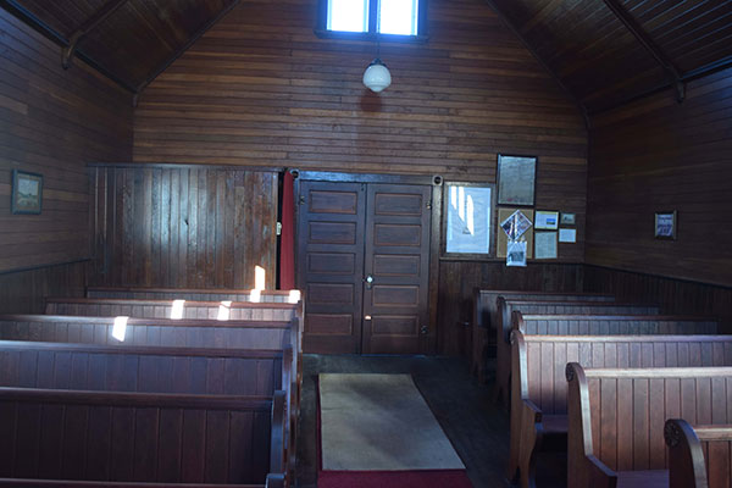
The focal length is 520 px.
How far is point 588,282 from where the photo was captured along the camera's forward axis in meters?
7.22

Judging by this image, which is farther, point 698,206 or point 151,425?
point 698,206

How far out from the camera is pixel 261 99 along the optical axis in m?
6.92

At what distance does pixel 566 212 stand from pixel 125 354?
6.20 metres

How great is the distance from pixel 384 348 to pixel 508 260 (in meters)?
2.10

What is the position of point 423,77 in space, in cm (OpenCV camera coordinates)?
(80, -229, 712)

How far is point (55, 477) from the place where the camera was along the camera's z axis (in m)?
2.33

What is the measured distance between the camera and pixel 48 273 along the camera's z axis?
4805mm

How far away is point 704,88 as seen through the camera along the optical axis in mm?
5305

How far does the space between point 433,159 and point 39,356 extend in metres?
5.34

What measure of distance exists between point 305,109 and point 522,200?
325cm

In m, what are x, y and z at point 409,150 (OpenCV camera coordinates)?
(0.59, -1.28, 7.11)

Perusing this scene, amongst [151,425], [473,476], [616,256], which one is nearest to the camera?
[151,425]

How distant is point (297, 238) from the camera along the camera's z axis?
6887 mm

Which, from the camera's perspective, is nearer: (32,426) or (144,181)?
(32,426)

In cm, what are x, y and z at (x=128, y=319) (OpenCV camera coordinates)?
(-175, 55, 383)

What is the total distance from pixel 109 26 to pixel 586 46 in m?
5.35

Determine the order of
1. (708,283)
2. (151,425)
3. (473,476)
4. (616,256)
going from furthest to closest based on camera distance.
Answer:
1. (616,256)
2. (708,283)
3. (473,476)
4. (151,425)

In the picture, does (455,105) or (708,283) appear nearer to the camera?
(708,283)

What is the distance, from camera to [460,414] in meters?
4.92

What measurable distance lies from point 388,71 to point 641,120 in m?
3.14

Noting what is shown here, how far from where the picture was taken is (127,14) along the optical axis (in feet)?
17.2

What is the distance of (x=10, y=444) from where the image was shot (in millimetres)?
2340
